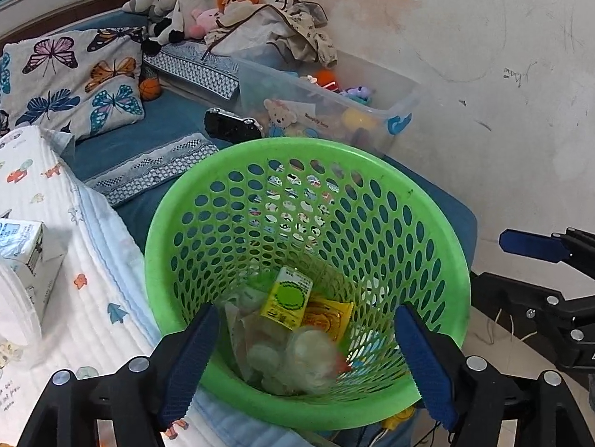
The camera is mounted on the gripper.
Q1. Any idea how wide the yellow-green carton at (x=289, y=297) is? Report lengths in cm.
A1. Approximately 5.3 cm.

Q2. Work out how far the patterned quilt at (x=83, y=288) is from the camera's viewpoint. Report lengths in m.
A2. Approximately 0.164 m.

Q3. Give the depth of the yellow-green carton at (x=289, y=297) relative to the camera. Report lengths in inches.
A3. Approximately 15.2 in.

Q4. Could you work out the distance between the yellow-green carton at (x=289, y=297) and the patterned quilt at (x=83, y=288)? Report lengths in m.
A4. Approximately 0.268 m.

